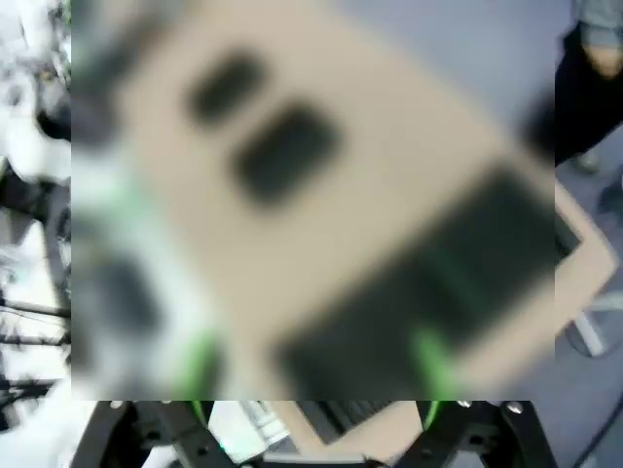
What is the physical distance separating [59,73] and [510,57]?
8.011ft

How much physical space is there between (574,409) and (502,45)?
173.2 centimetres

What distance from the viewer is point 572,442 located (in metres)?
1.004

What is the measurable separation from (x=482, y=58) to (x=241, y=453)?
1.856 metres

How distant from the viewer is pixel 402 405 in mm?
484

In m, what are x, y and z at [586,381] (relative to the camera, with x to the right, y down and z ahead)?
(1.109, 0.570, 1.047)

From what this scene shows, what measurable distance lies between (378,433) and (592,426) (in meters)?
1.268

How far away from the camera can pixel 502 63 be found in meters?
1.397

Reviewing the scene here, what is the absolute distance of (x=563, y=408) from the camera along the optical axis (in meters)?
1.060

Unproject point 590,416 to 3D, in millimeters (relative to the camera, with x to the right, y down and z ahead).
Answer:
(1144, 726, 1001)

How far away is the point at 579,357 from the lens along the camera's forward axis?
42.61 inches

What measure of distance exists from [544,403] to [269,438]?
112.9 cm

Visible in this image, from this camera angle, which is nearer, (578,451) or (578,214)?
(578,214)

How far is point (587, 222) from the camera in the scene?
439mm

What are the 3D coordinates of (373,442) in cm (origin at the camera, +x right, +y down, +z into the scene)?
(9.1, 31.3, 48.5)

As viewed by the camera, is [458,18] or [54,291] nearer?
[54,291]

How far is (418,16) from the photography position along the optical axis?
160.6 cm

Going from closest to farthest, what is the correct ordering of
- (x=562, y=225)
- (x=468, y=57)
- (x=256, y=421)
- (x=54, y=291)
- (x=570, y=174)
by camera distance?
(x=562, y=225), (x=256, y=421), (x=54, y=291), (x=570, y=174), (x=468, y=57)

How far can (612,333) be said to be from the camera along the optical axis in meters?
1.043

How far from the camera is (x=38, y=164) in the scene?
0.734 m

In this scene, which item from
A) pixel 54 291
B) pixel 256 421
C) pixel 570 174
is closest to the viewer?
pixel 256 421

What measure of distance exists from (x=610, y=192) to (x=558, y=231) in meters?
1.146
